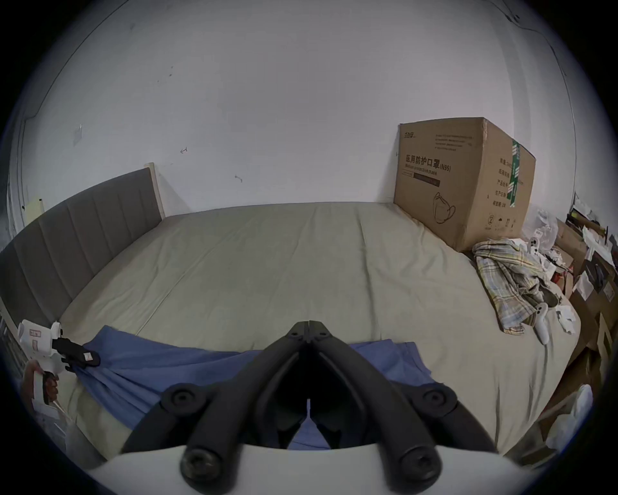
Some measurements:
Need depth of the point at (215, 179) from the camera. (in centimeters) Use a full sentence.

From the look of it, the point at (215, 179) is 93 centimetres from the camera.

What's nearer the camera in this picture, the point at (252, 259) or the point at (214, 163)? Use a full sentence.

Comparing the point at (252, 259) and the point at (214, 163), the smaller distance from the camera belongs to the point at (252, 259).

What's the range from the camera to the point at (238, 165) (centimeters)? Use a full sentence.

The distance between the lens and the point at (238, 165) is 90 centimetres.

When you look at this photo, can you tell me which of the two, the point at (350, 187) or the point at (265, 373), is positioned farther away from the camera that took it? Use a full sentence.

As for the point at (350, 187) and the point at (265, 373), the farther away is the point at (350, 187).

